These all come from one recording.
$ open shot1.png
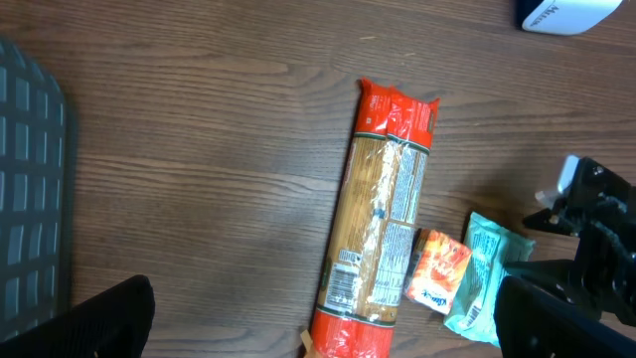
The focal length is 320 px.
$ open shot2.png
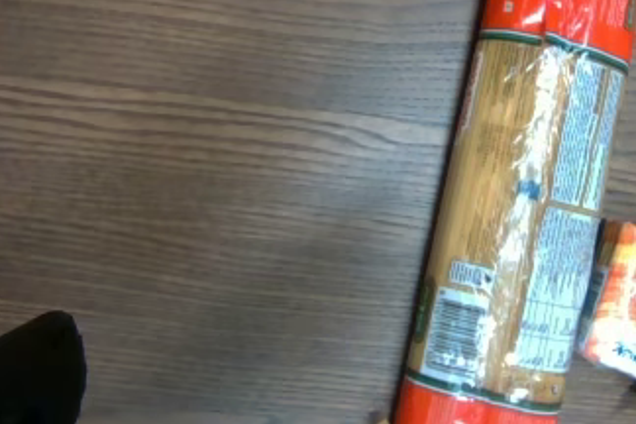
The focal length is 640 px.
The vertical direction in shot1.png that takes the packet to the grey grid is up.
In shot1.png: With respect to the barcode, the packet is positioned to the right in the frame.
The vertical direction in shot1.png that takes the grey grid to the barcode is down.
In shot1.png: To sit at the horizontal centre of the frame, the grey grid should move right.
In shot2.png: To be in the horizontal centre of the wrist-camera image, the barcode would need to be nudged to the left.
